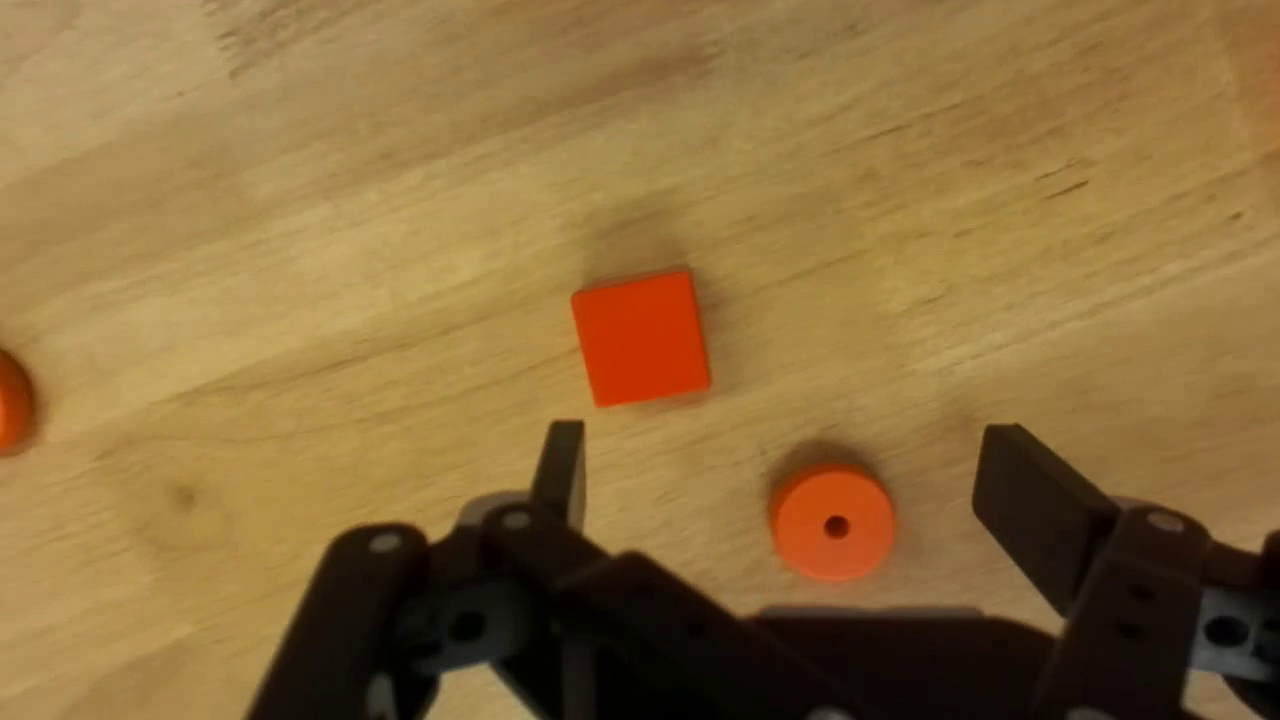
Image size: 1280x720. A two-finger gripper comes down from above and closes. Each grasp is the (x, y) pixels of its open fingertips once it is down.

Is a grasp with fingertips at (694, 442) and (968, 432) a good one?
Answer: No

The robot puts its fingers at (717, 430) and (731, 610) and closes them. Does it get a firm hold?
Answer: No

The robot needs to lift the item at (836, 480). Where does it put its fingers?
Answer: [[742, 551], [915, 473]]

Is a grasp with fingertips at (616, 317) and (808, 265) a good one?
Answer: No

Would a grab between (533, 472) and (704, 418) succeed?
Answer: No

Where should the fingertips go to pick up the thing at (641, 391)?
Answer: [[554, 347], [738, 310]]

